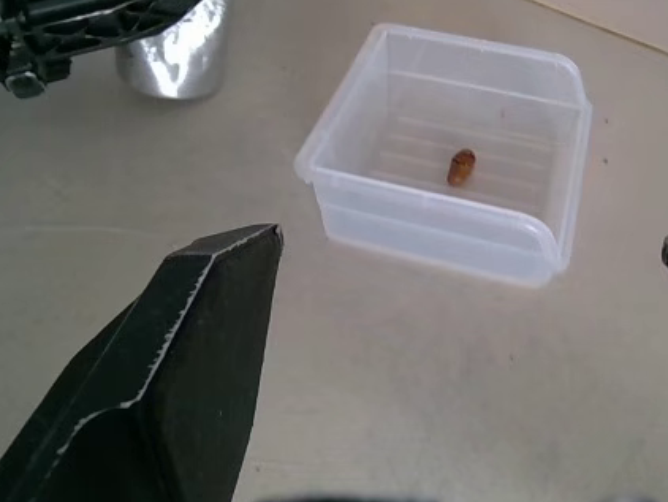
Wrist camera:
**Question:** Give me the width of the box, please. Reply in plain English.
**Answer:** The box is roughly 4.5 inches across.

**Question:** How far off is the box from whoever took this picture? Reply in plain English.
**Answer:** From where the picture was taken, the box is about 12.6 inches away.

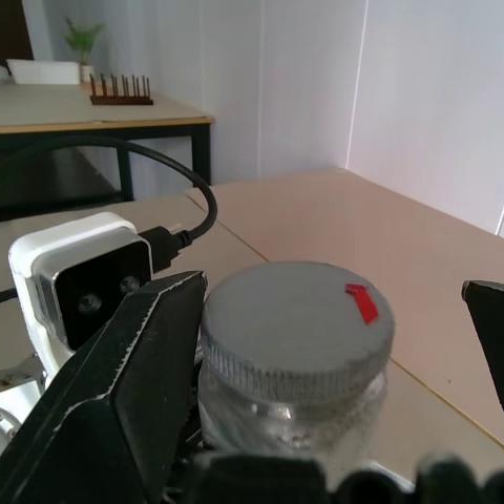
**Question:** Give me the width of the grey lid at (286, 336), please. Reply in plain English.
**Answer:** The grey lid at (286, 336) is roughly 1.7 inches across.

**Question:** How far off is the grey lid at (286, 336) from whoever took this picture? Reply in plain English.
**Answer:** From where the picture was taken, the grey lid at (286, 336) is about 3.3 inches away.

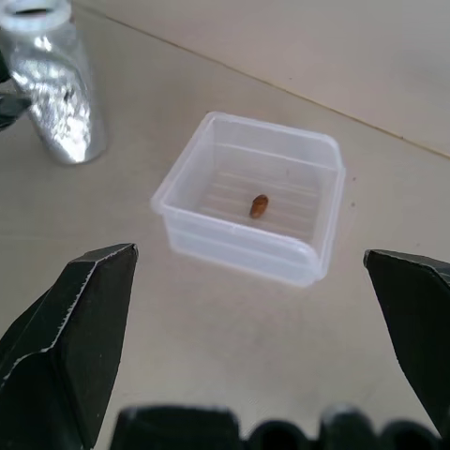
**Question:** How far off is the lid from whoever took this picture? Reply in plain English.
**Answer:** From where the picture was taken, the lid is about 8.6 inches away.

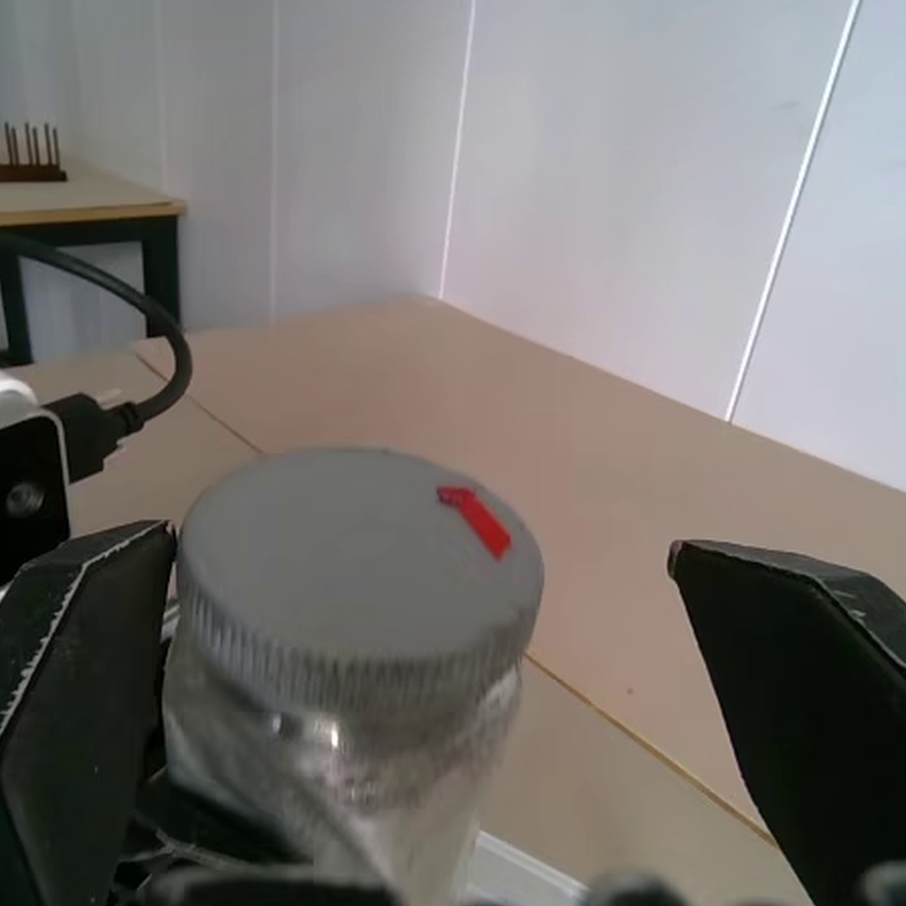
**Question:** How far off is the grey lid from whoever took this picture? Reply in plain English.
**Answer:** From where the picture was taken, the grey lid is about 3.6 inches away.

